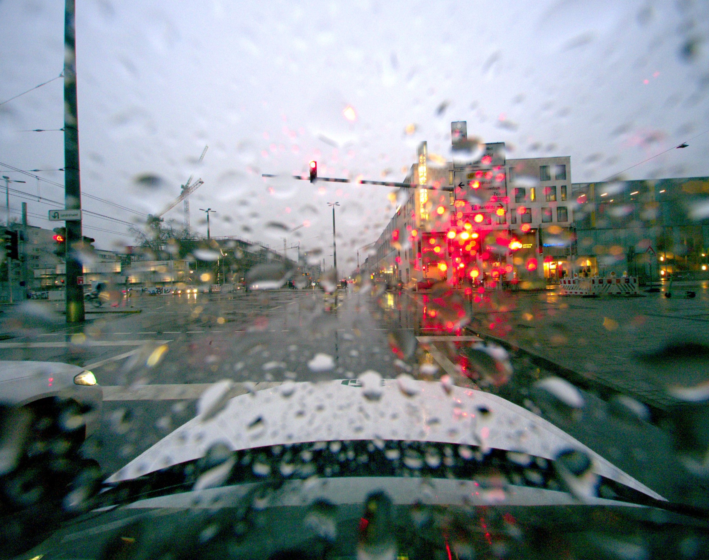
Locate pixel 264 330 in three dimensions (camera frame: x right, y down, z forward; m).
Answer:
(-2.83, 1.54, 7.89)

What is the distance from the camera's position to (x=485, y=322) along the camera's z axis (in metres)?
8.52

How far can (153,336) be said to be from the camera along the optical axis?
6800 millimetres

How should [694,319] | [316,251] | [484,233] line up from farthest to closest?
[484,233]
[316,251]
[694,319]

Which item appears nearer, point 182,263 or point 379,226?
point 379,226

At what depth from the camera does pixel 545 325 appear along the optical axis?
7.56m

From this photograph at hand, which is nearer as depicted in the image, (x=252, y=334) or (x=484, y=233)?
(x=252, y=334)

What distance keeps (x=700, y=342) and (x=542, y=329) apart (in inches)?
103

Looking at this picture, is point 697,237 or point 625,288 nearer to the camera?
point 625,288

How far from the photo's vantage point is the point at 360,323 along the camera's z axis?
30.2 feet

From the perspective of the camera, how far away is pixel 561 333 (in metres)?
6.43

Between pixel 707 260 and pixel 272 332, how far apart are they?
245 feet

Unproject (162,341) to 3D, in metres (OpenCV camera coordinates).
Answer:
(-5.02, 1.59, 6.77)

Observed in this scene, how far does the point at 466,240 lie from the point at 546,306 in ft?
130

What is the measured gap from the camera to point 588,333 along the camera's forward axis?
6.37 meters

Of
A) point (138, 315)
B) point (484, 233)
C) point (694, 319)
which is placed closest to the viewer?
point (694, 319)

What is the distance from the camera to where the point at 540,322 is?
320 inches

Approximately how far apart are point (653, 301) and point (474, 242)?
35283 mm

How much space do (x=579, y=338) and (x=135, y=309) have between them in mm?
17405

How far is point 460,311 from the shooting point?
37.2ft

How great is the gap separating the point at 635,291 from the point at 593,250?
2921 mm

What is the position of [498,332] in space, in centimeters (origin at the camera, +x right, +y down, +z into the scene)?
(364, 140, 695)

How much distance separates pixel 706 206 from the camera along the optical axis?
46.7 metres
